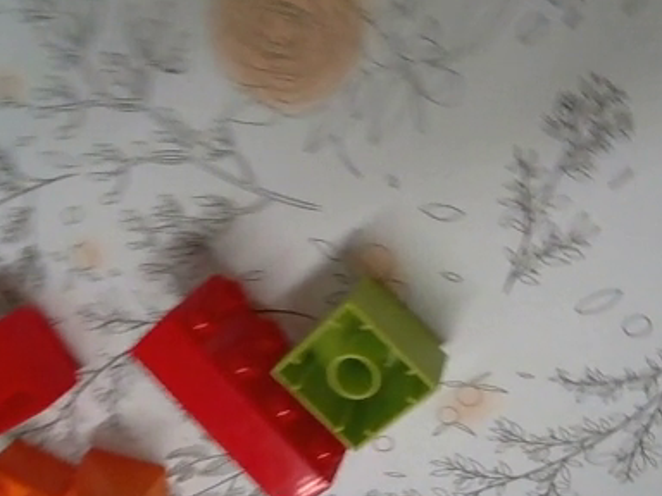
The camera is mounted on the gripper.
**If a wiper moved rightward across the whole photo, which would it pass later, the green lego at column 369, row 362 or the orange lego at column 121, row 491?**
The green lego.

**Going to the green lego at column 369, row 362 after the orange lego at column 121, row 491, would the gripper head right or left?**
Right.

